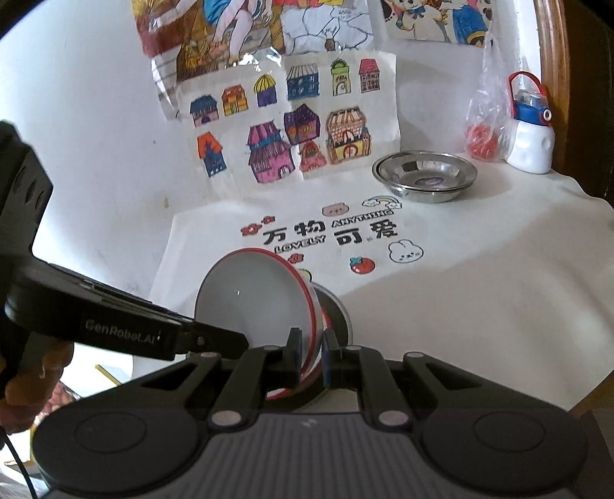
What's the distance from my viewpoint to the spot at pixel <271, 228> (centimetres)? Looks like 39.8 centimetres.
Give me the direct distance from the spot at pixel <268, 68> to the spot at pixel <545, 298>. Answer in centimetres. Somewhere around 48.7 centimetres.
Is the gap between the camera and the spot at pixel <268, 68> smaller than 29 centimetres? no
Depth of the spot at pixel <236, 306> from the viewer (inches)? The camera is 6.5 inches from the spot at pixel <236, 306>.
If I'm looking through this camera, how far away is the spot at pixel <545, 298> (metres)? That's 0.217 metres.
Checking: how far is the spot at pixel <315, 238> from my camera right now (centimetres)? 36.3 centimetres, roughly.
